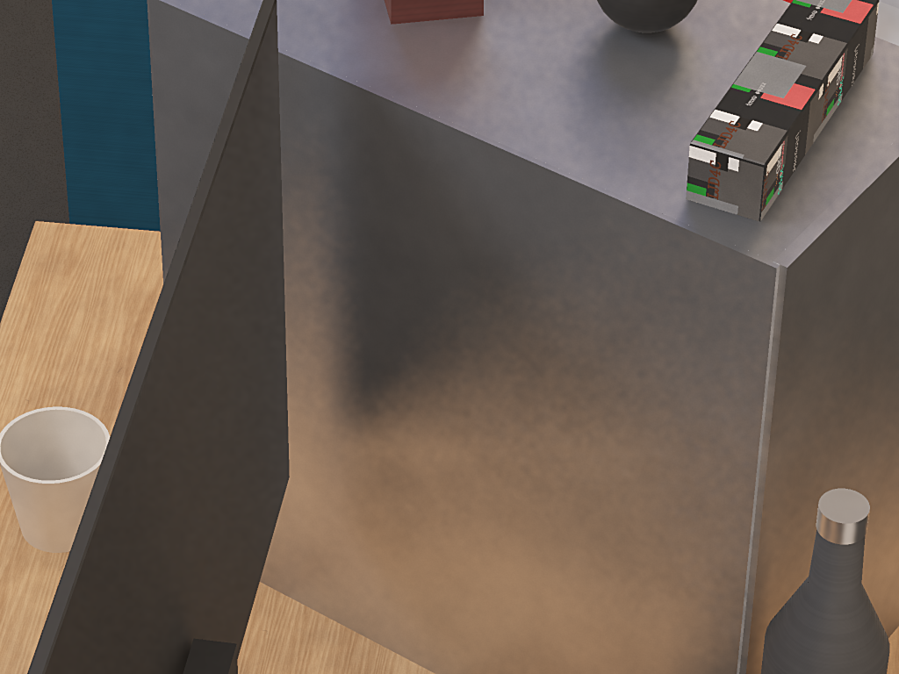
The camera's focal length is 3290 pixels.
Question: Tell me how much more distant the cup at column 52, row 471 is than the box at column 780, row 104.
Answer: 0.46m

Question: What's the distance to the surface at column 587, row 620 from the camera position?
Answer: 2.10m

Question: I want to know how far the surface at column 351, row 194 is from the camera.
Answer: 2.02m

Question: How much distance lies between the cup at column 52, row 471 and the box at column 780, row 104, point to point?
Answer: 0.70m

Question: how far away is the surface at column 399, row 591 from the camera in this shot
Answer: 2.21m

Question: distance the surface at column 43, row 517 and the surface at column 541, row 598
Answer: 0.38m

